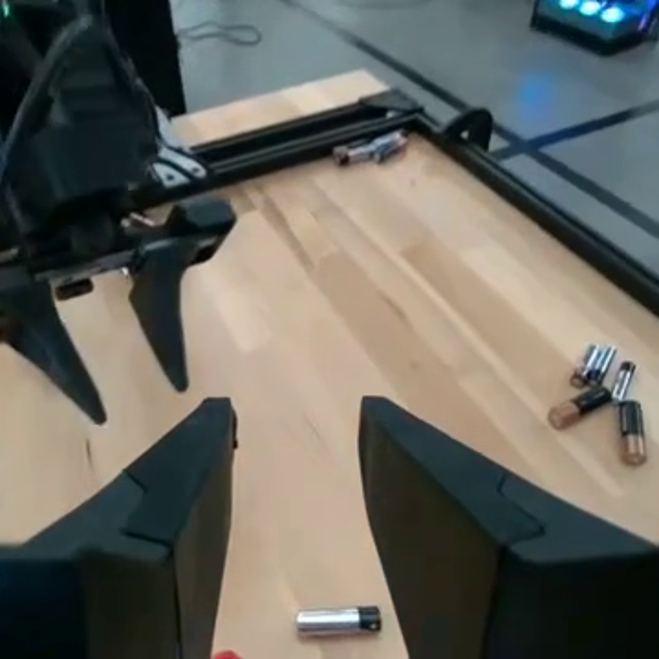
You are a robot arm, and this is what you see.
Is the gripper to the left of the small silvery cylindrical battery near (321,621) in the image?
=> yes
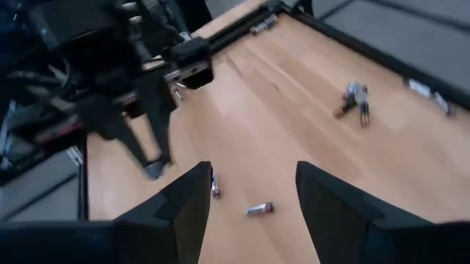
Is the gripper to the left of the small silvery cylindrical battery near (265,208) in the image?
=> yes
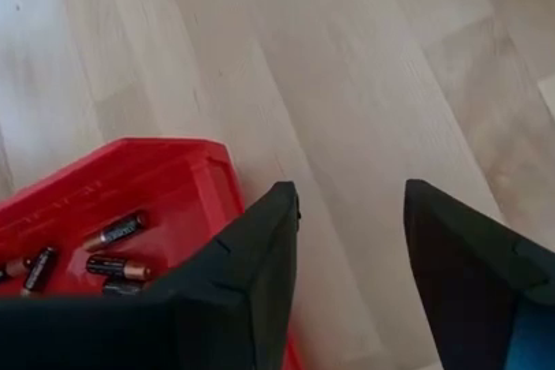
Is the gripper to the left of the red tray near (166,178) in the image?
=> no
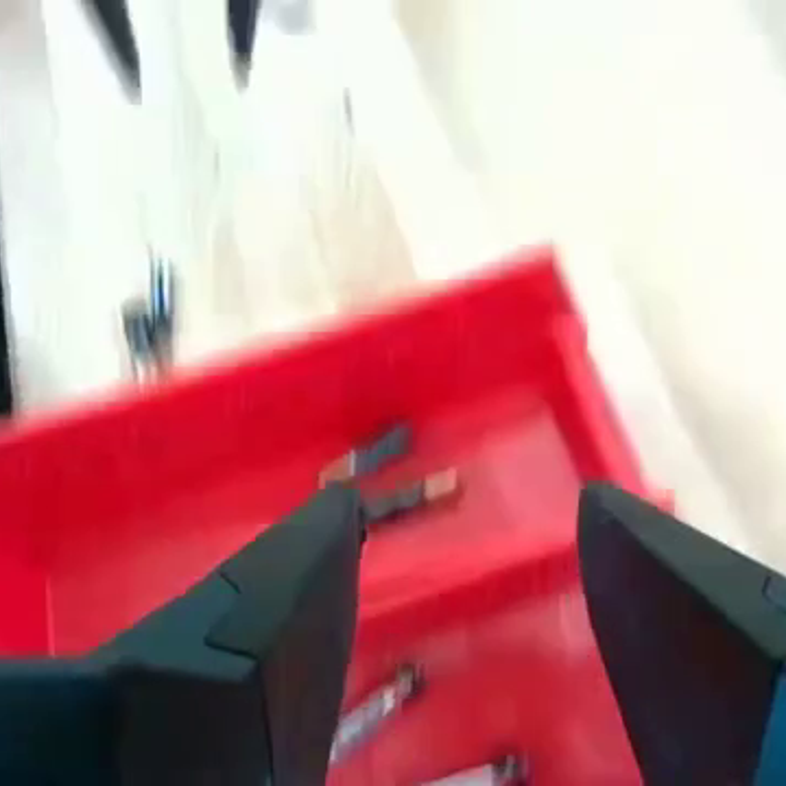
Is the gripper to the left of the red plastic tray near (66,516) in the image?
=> no
